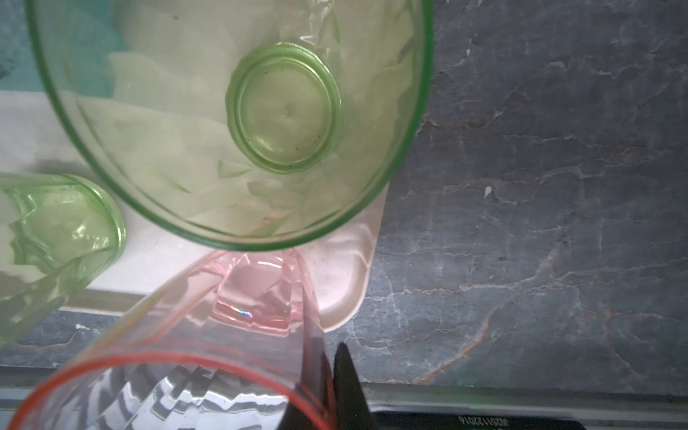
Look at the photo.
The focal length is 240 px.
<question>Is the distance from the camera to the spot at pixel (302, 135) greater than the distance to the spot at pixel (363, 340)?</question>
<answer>Nope.</answer>
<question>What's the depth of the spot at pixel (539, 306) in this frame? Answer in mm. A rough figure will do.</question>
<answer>Measured from the camera, the spot at pixel (539, 306) is 186 millimeters away.</answer>
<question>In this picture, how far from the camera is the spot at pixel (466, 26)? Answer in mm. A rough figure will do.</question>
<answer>In camera coordinates, the spot at pixel (466, 26) has a depth of 138 millimeters.</answer>
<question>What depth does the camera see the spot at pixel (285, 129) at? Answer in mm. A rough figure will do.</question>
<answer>Looking through the camera, the spot at pixel (285, 129) is about 141 millimeters away.</answer>
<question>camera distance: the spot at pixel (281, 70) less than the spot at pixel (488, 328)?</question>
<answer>Yep.</answer>
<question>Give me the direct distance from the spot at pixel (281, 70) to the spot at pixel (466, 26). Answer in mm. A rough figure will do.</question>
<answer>The distance of the spot at pixel (281, 70) from the spot at pixel (466, 26) is about 109 millimeters.</answer>
